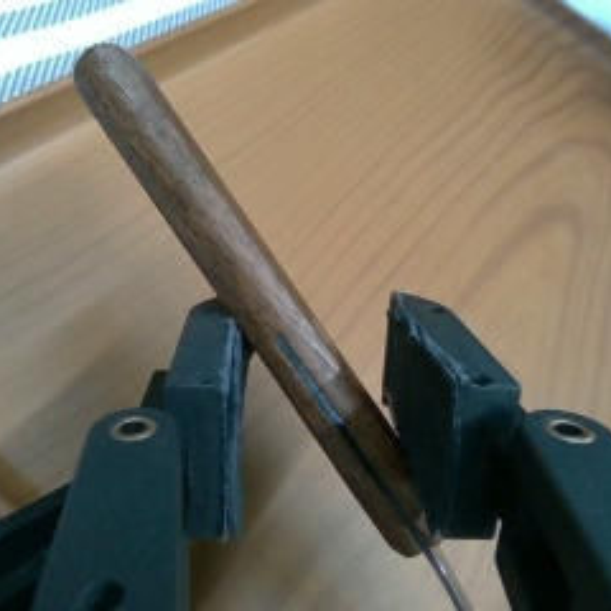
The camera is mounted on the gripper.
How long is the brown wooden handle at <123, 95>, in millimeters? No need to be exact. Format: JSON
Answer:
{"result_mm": 90}
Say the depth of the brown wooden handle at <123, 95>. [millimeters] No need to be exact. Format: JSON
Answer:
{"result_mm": 82}
